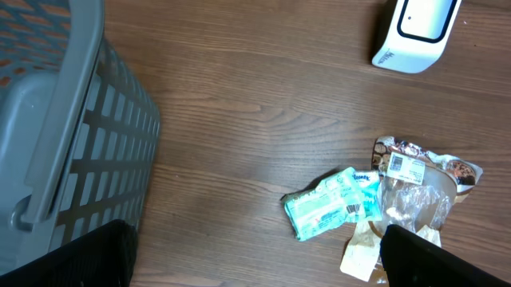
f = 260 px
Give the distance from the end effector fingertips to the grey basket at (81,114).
approx. 134 mm
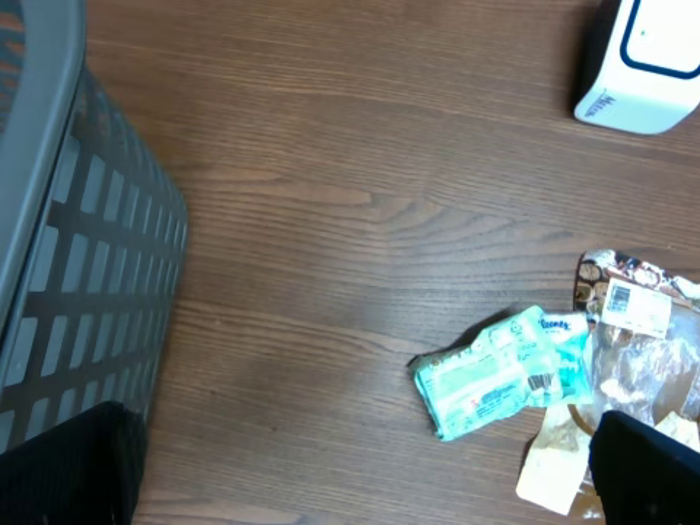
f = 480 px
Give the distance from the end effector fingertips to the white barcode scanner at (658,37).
approx. 424 mm
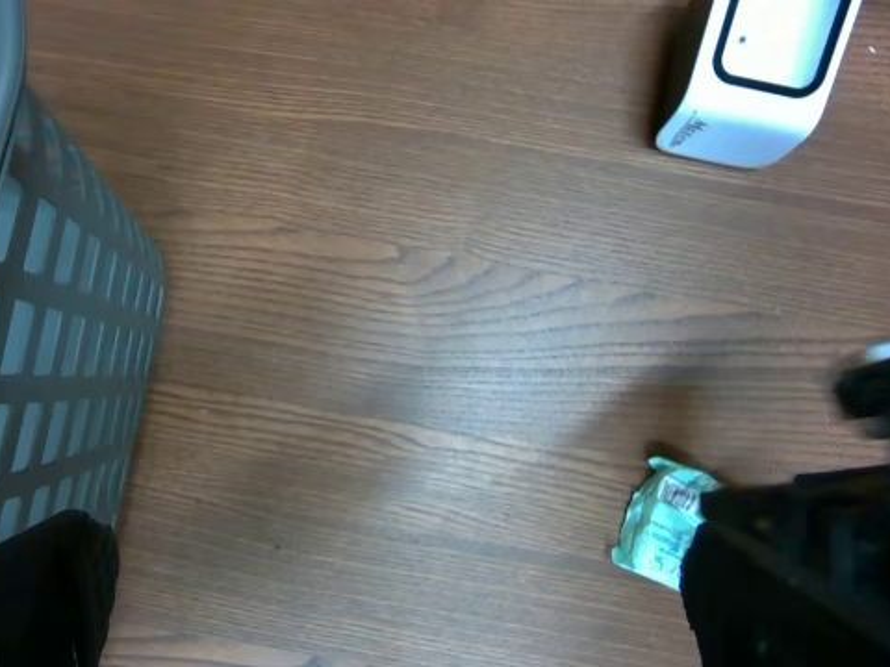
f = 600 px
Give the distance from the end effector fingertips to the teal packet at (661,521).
approx. 362 mm
